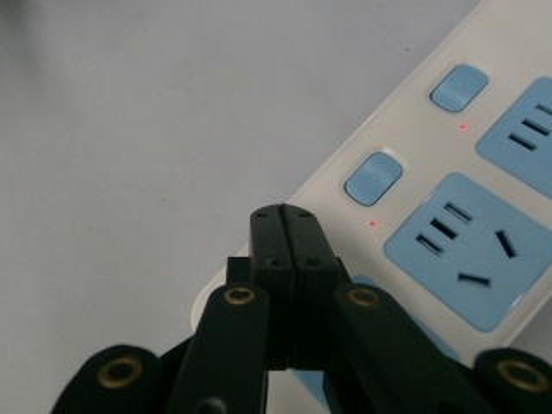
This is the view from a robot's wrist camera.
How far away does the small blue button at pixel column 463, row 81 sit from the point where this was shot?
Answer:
Close to 12.1 cm.
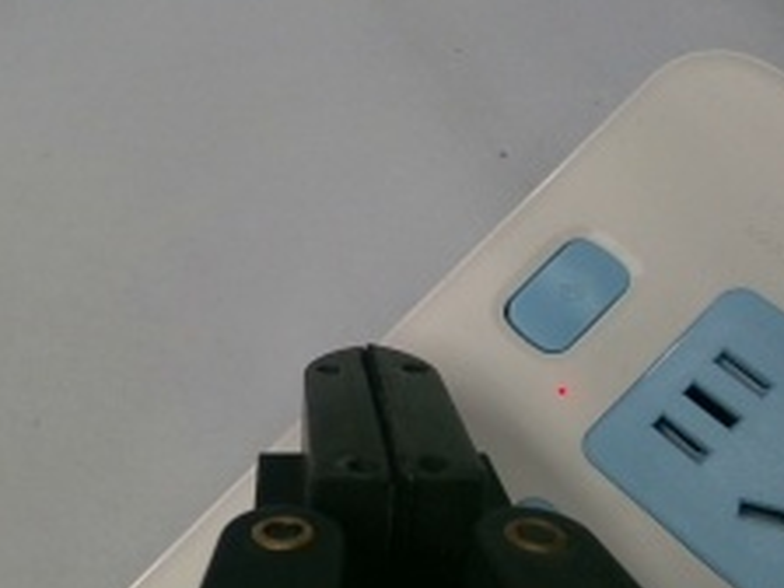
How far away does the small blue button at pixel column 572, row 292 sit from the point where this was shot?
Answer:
Close to 11.2 cm.
